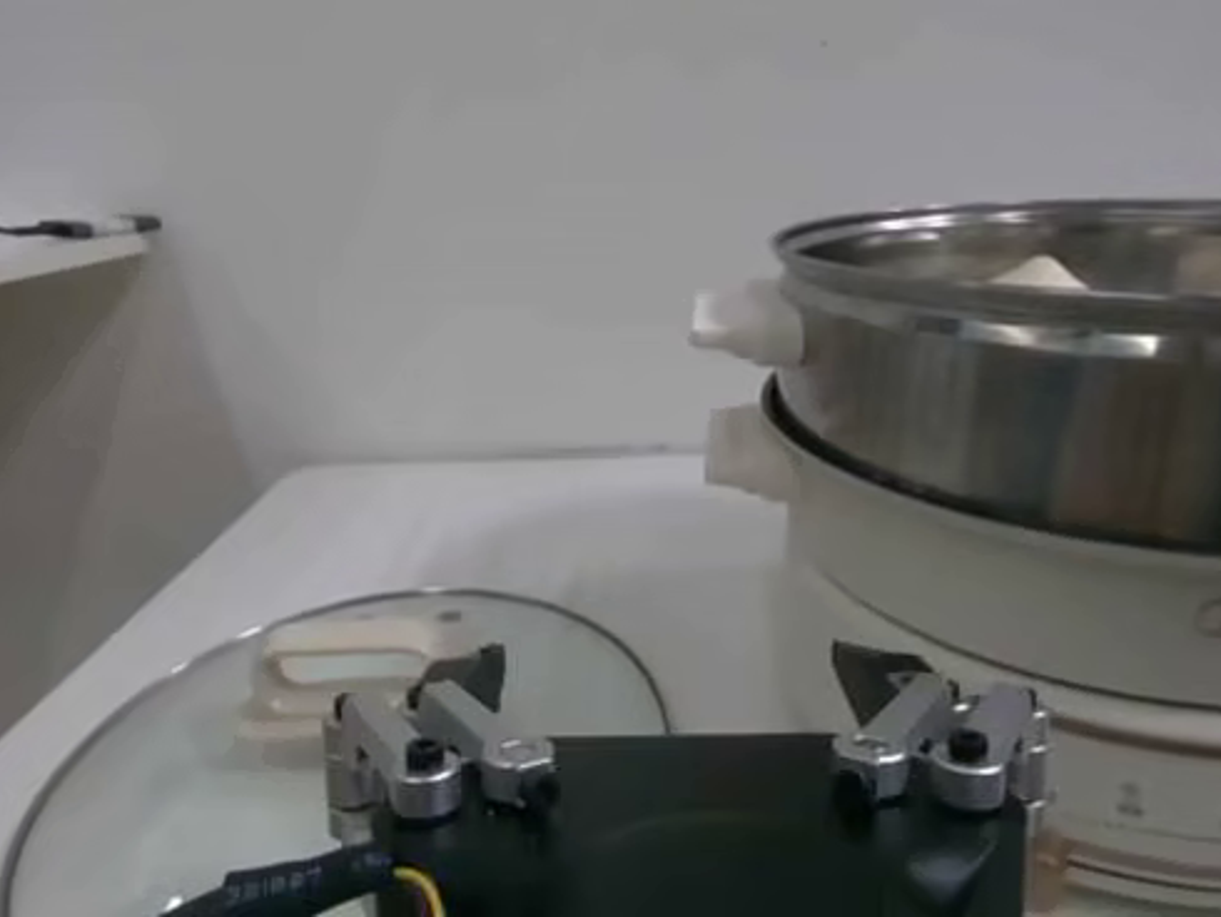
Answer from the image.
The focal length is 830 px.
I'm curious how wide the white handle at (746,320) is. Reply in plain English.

Looks like 4.4 centimetres.

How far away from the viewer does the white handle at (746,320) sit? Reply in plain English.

Approximately 33.1 centimetres.

